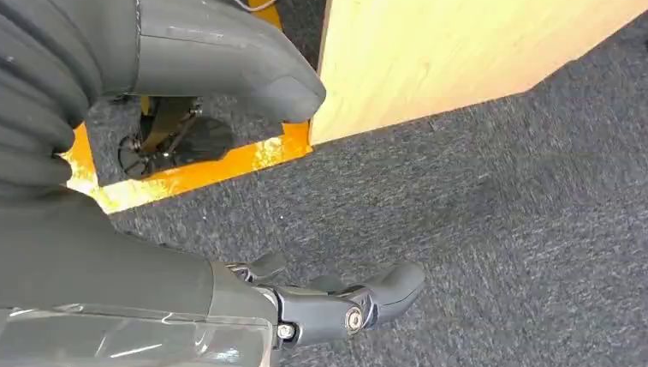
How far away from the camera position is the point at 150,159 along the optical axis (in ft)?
2.404

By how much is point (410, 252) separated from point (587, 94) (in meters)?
0.620

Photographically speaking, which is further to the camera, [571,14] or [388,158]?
[388,158]

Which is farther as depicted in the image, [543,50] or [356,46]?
[543,50]

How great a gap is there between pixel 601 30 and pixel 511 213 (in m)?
0.389

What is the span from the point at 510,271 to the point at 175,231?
0.708 meters

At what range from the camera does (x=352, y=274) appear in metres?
0.758

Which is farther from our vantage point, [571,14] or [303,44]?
[303,44]

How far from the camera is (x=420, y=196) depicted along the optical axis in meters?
0.809

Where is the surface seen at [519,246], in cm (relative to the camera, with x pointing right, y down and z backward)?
(43.1, 13.9, -81.3)

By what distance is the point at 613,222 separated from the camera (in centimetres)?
85.1

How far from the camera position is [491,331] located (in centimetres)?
76.7

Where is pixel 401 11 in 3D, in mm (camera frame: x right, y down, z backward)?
(88, -194, -416)

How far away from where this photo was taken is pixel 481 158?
33.26 inches

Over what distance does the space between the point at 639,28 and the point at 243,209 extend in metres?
1.142

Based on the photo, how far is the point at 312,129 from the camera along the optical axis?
28.26 inches

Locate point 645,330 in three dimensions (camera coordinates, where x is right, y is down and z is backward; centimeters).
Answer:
(71.4, 32.6, -81.1)

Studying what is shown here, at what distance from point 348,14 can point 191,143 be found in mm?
467

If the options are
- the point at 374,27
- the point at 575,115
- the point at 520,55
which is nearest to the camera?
the point at 374,27

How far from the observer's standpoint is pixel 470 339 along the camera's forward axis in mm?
757

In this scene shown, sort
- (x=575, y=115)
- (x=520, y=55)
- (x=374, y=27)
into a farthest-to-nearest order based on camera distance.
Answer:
(x=575, y=115)
(x=520, y=55)
(x=374, y=27)

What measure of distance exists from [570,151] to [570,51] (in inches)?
11.15

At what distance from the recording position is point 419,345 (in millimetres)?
742
